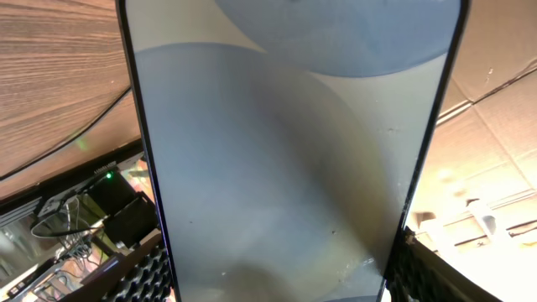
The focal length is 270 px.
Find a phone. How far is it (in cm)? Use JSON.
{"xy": [289, 87], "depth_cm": 6.6}
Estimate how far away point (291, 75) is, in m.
0.064
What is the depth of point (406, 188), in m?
0.078
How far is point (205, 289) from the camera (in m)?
0.097
